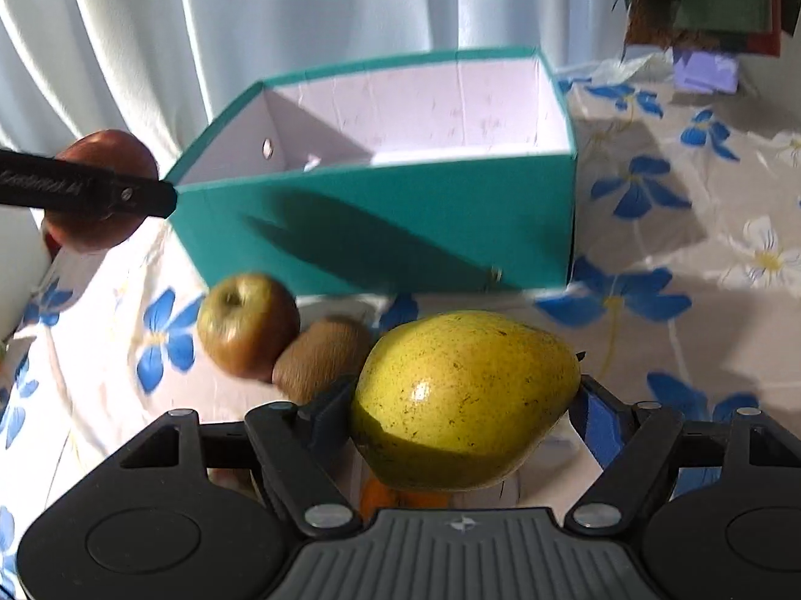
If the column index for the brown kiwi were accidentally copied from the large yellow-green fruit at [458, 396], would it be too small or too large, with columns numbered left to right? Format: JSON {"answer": "too large"}
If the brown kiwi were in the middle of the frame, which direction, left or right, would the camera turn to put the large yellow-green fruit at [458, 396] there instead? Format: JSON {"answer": "right"}
